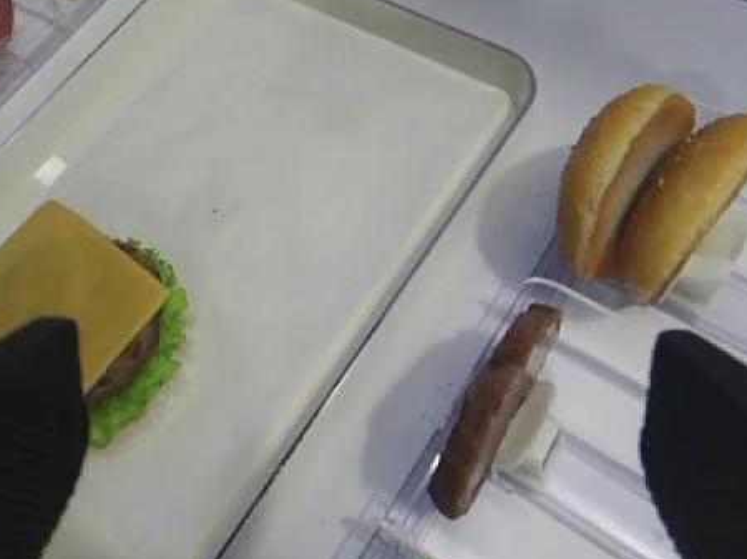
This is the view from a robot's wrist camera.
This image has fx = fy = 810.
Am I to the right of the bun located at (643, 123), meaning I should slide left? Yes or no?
No.
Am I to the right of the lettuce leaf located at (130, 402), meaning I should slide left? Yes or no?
Yes.
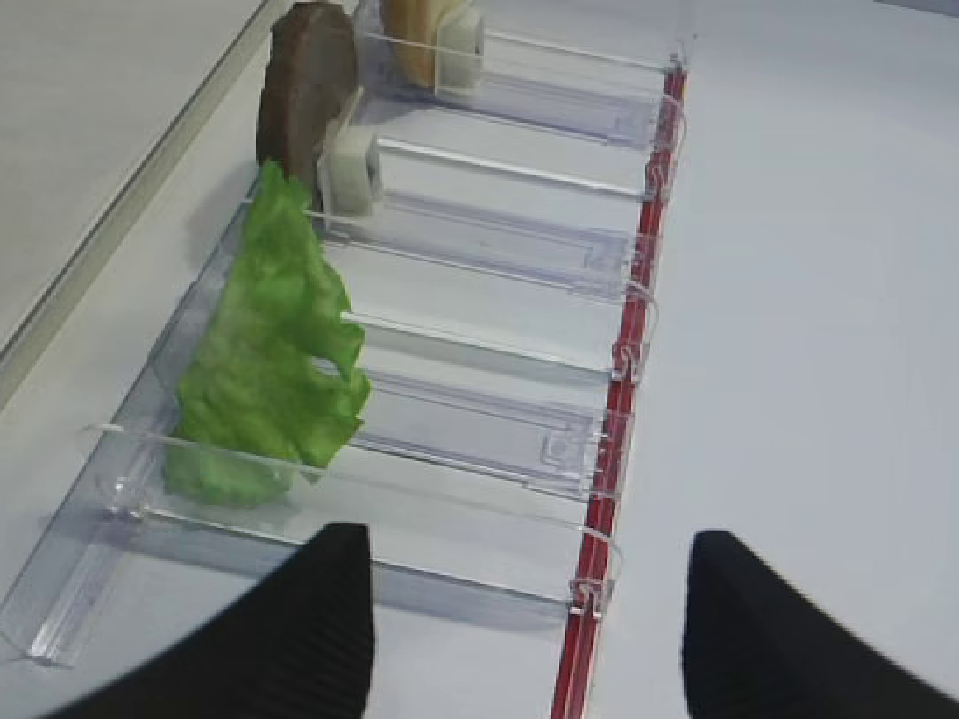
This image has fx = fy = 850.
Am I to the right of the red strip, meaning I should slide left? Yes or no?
No.
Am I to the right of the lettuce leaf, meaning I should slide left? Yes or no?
Yes.
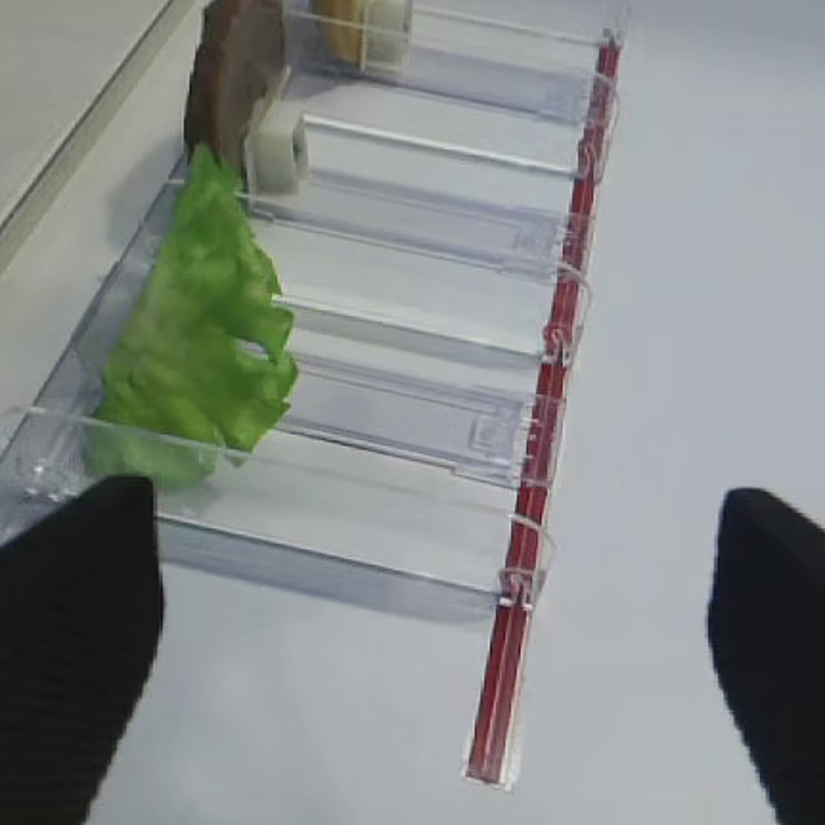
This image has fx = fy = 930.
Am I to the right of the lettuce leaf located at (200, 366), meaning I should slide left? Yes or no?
Yes.
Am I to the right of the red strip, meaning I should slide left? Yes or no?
No.
